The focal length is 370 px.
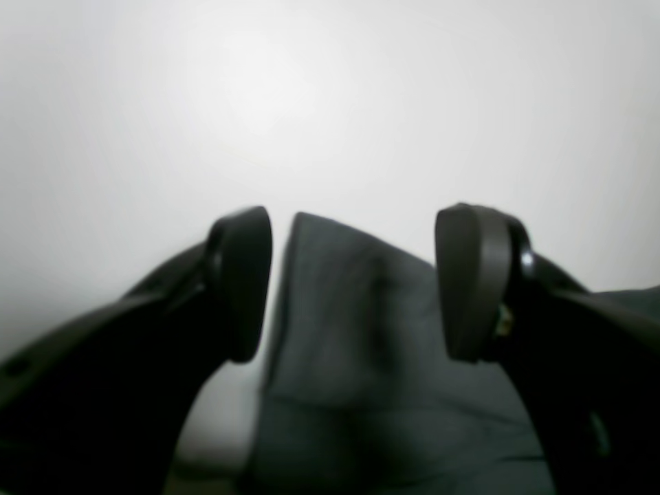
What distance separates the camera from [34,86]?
0.418ft

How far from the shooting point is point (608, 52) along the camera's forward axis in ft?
0.634

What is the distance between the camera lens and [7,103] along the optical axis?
12.6cm

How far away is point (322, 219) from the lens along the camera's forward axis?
0.156m

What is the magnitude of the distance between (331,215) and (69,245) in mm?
93

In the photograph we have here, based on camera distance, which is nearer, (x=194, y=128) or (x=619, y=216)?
(x=194, y=128)

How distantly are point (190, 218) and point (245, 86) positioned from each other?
0.054 m

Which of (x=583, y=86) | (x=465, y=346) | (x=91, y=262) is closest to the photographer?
(x=465, y=346)

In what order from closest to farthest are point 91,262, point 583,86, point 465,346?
point 465,346 < point 91,262 < point 583,86

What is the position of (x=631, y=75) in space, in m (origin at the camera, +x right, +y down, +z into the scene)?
(0.173, -0.099, 0.199)

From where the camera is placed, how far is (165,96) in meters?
0.139

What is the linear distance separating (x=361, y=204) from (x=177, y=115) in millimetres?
78

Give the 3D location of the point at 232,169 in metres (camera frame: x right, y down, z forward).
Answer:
(-0.037, -0.030, 0.147)

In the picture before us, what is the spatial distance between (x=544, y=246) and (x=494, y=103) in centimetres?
8.0

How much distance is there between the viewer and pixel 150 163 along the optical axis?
5.49 inches

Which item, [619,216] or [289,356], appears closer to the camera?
[289,356]

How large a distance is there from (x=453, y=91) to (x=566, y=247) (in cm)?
10.7

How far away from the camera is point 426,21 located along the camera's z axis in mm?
164

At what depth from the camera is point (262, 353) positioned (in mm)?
150

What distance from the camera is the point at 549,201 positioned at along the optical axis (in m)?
0.191

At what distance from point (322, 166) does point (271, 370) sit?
0.085 metres

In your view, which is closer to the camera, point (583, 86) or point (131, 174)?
point (131, 174)

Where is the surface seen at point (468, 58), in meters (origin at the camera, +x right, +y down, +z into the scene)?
(0.066, -0.089, 0.171)
